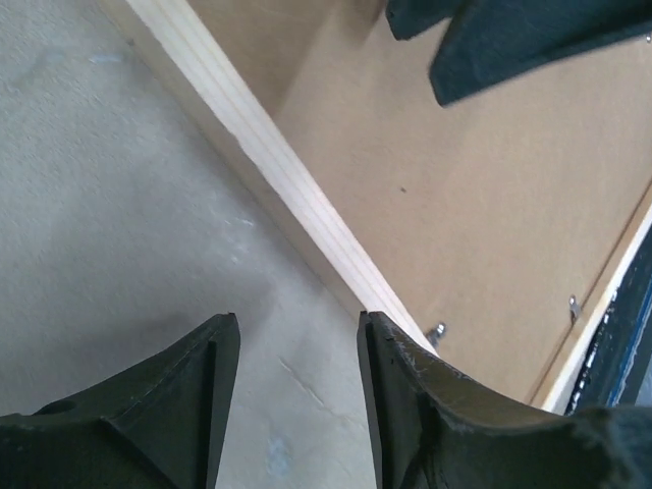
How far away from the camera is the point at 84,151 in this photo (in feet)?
0.41

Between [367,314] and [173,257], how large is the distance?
2.66 inches

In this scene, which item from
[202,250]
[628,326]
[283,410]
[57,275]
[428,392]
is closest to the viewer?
[428,392]

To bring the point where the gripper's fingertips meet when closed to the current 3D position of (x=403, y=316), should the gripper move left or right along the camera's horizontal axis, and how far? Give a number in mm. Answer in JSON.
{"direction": "right", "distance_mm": 42}

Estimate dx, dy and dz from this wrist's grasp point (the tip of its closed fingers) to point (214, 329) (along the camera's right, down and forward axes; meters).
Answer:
(-0.022, -0.003, -0.028)

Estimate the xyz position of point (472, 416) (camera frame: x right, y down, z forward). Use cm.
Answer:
(2.1, 2.5, 6.4)

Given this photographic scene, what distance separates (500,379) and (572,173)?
14.2 cm

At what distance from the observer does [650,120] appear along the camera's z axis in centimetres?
34.6

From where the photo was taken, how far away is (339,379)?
0.19 m

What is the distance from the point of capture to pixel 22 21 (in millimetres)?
113

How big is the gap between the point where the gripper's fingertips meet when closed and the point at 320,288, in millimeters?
35

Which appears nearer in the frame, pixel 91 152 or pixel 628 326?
pixel 91 152

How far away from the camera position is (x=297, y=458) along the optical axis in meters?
0.19

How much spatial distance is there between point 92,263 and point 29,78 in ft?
0.17

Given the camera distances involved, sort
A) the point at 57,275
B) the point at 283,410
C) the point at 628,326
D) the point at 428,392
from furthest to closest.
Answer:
1. the point at 628,326
2. the point at 283,410
3. the point at 57,275
4. the point at 428,392

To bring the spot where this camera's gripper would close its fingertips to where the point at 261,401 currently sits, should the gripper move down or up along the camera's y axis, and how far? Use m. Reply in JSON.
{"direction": "down", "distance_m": 0.036}

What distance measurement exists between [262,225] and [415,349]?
79mm

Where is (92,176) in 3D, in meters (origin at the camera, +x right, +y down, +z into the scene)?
(-0.068, -0.020, 0.127)

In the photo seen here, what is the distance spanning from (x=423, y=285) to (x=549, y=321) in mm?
135

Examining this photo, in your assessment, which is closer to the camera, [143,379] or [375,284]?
[143,379]

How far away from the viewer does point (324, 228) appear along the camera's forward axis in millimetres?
159

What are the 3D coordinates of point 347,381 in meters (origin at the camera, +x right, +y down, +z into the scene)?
(0.010, 0.062, 0.197)

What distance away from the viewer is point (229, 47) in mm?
144

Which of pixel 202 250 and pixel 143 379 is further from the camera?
pixel 202 250

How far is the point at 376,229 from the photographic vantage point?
194 mm

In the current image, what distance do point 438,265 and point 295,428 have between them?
0.341 feet

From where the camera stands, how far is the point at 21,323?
12.1 cm
